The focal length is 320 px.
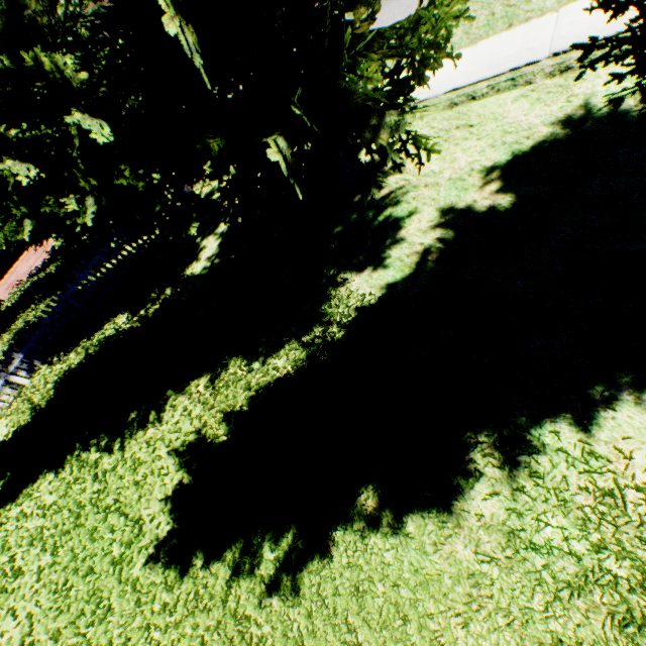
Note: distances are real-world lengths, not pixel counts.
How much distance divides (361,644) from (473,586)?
44.1 inches

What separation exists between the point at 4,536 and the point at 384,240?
910 centimetres

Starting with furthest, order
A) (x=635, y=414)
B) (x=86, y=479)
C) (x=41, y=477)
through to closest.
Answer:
(x=41, y=477)
(x=86, y=479)
(x=635, y=414)

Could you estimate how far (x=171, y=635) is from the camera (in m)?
3.69

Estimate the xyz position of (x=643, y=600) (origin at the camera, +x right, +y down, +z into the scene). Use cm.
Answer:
(219, 190, 221)

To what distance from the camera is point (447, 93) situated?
6.05 metres

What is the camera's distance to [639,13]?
3.21m

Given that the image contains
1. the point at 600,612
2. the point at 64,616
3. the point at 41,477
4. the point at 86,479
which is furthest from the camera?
the point at 41,477

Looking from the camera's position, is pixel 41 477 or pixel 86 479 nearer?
pixel 86 479

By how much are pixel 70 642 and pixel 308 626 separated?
3727mm

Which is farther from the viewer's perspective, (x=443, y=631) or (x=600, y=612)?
(x=443, y=631)

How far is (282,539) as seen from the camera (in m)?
3.66

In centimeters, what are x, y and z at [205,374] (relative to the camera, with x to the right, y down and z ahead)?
(-214, 95, 589)

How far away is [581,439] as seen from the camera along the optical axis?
2768mm

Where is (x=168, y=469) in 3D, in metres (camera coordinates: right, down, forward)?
(-2.44, 2.31, 5.08)

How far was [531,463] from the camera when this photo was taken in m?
2.94

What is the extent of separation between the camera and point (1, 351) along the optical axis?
39.0ft

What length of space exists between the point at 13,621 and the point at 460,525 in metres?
7.03

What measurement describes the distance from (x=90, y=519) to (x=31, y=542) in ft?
4.75

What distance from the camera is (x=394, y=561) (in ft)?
9.93

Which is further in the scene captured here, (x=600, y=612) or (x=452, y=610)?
(x=452, y=610)

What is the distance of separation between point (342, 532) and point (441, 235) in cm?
418

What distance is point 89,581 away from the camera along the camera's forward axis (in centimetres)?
468
